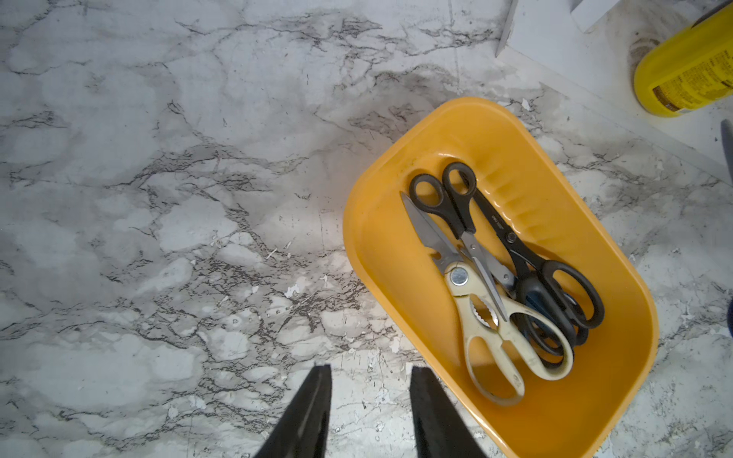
Next, the distance between the cream-handled shears located at (503,329) and the black-handled pairs located at (556,293). Give it in cm.
5.2
Compute the depth of the point at (479,316) in camera coordinates. Give it in cm.
22.2
please estimate depth for the cream-handled shears located at (503,329)
Give it in cm.
21.4
